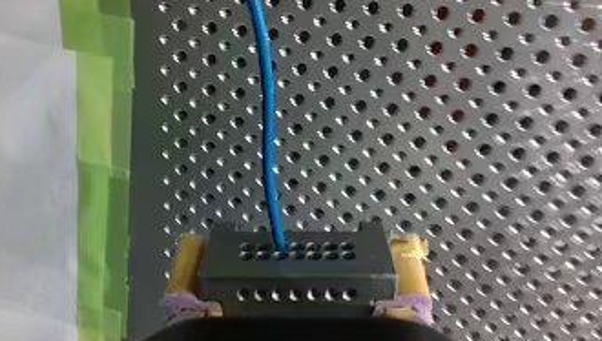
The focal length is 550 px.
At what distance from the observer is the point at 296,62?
13.20 inches

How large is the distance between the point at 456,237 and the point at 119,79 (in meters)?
0.250

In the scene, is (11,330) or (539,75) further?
(11,330)

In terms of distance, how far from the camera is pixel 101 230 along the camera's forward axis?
0.416 m

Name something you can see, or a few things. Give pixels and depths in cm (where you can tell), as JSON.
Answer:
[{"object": "black connector", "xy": [296, 278], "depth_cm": 10.6}, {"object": "blue cable", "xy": [265, 104]}]

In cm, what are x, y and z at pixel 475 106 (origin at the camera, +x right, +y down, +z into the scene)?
(10.3, -3.8, 32.8)

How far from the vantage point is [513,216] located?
35.4cm

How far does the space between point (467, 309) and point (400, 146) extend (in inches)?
5.14

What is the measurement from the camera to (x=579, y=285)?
36.7 cm

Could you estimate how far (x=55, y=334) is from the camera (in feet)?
1.485

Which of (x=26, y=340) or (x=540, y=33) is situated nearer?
(x=540, y=33)

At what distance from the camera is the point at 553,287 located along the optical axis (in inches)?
14.63

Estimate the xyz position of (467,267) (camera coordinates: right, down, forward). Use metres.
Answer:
(0.114, 0.066, 0.377)

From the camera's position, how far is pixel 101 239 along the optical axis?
419 millimetres

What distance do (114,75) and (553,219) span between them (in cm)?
29.9

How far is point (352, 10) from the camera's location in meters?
0.316

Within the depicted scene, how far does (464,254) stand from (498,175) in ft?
0.210
